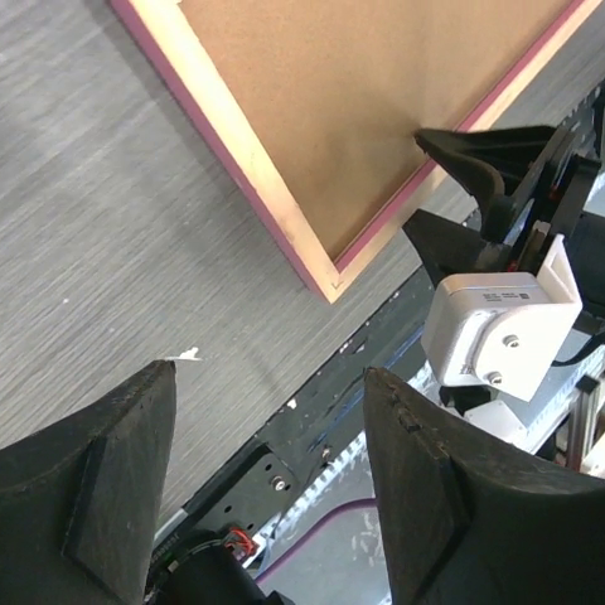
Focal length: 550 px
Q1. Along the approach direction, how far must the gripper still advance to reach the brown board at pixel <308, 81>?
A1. The brown board at pixel <308, 81>: 0.175 meters.

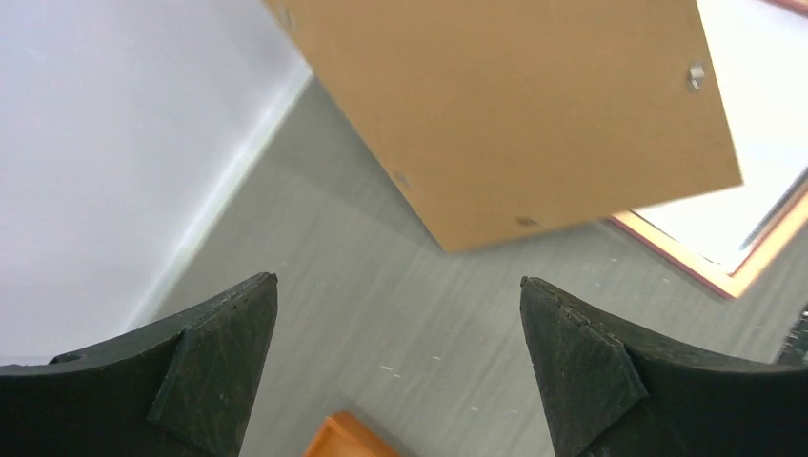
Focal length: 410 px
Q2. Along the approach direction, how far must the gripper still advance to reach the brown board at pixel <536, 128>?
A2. The brown board at pixel <536, 128>: 0.219 meters.

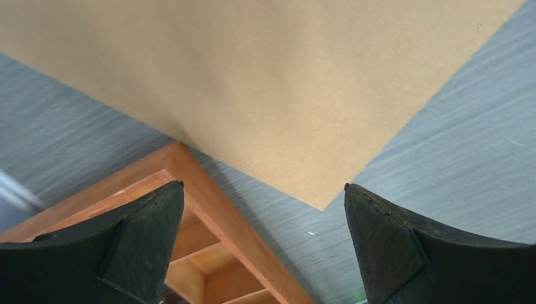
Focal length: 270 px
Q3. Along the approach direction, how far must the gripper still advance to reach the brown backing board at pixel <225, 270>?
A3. The brown backing board at pixel <225, 270>: 0.021 meters.

